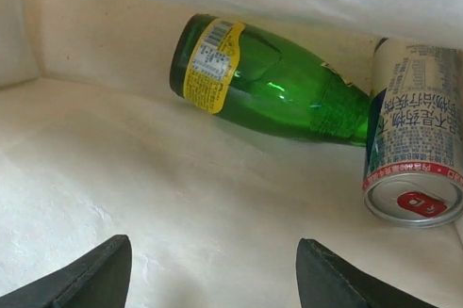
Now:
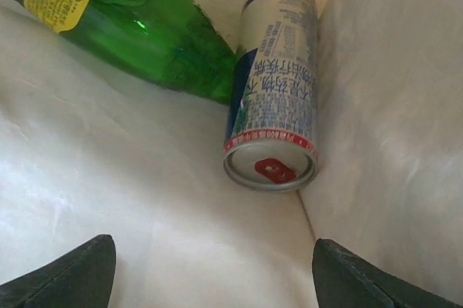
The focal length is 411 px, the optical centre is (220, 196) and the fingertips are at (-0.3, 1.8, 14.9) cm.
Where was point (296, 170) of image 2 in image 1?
[445, 201]
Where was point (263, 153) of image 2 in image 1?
[403, 187]
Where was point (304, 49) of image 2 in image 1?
[437, 78]
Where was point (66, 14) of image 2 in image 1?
[213, 102]
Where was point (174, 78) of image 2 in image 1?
[315, 132]
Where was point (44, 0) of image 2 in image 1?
[197, 94]
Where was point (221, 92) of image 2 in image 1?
[359, 138]
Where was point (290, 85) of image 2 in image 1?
[423, 116]
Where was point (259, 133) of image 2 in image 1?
[392, 168]
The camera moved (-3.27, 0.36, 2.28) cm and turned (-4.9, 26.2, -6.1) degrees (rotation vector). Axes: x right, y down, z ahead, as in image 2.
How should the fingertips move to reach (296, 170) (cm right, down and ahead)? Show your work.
Same point in image 1: (445, 201)
Lens distortion: small
Without the rotation = (445, 201) rotated by (4.9, -26.2, 6.1) degrees = (238, 178)
Shift in x = 238 − 296 = -58 px
Pixels from centre = 238 − 220 = 18 px
Depth = (focal length × move right − pixels from centre × move ahead) ÷ shift = (411 × (-3.27) − 18 × 2.28) ÷ (-58) = (-1343.97 − 41.04) ÷ (-58) = -1385.01 ÷ (-58) = 23.9 cm
Right of the camera = (x − centre x) × depth ÷ focal length = (296 − 220) × 23.9 ÷ 411 = 4.4 cm
Down from the camera = (y − centre y) × depth ÷ focal length = (170 − 196) × 23.9 ÷ 411 = -1.5 cm
From the fingertips = (right, down, depth) − fingertips = (4.4, -1.5, 23.9) − (-0.3, 1.8, 14.9) = (4.7, -3.3, 9.0) cm
Between the fingers? no
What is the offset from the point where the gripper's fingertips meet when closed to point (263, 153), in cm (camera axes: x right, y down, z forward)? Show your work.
Same point in image 1: (403, 187)
Lens distortion: small
Without the rotation = (403, 187) rotated by (4.9, -26.2, 6.1) degrees = (206, 162)
Shift in x = 206 − 263 = -57 px
Pixels from centre = 206 − 220 = -14 px
Depth = (focal length × move right − pixels from centre × move ahead) ÷ shift = (411 × (-3.27) − (-14) × 2.28) ÷ (-57) = (-1343.97 − (-31.92)) ÷ (-57) = -1312.05 ÷ (-57) = 23.0 cm
Right of the camera = (x − centre x) × depth ÷ focal length = (263 − 220) × 23.0 ÷ 411 = 2.4 cm
Down from the camera = (y − centre y) × depth ÷ focal length = (153 − 196) × 23.0 ÷ 411 = -2.4 cm
From the fingertips = (right, down, depth) − fingertips = (2.4, -2.4, 23.0) − (-0.3, 1.8, 14.9) = (2.7, -4.2, 8.1) cm
Between the fingers? no
